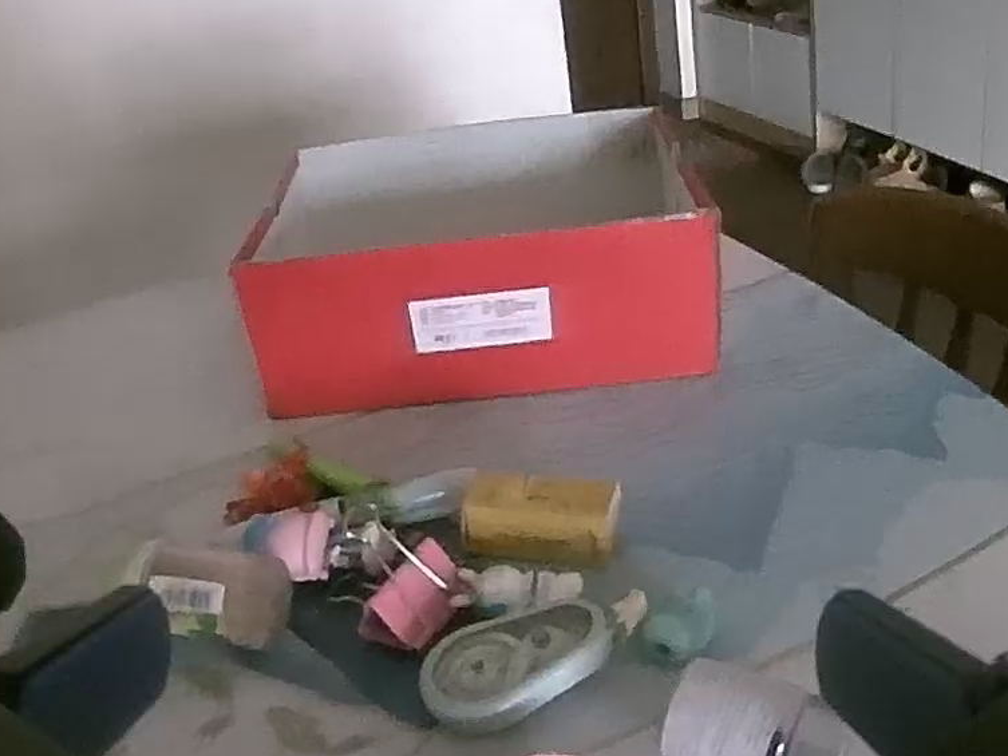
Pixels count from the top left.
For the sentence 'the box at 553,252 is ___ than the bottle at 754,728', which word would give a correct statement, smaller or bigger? bigger
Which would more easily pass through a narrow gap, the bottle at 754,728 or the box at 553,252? the bottle
